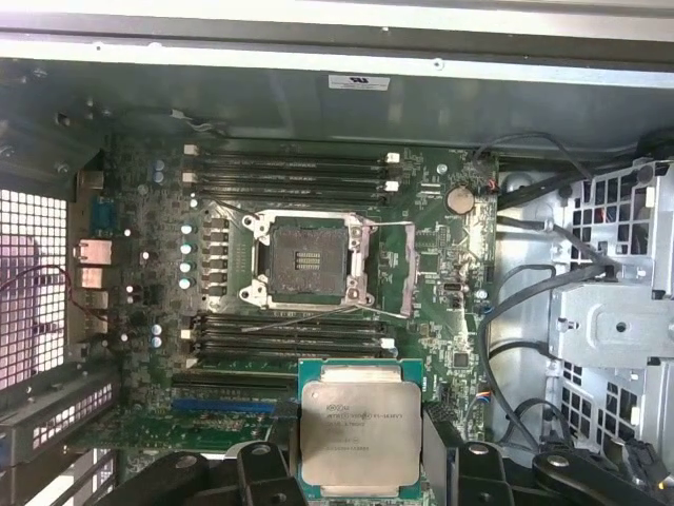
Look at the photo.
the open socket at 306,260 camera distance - 31.9 cm
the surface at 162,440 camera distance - 26.4 cm
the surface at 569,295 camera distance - 24.1 cm
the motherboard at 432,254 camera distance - 32.3 cm
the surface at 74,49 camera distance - 16.9 cm
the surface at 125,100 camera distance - 24.8 cm
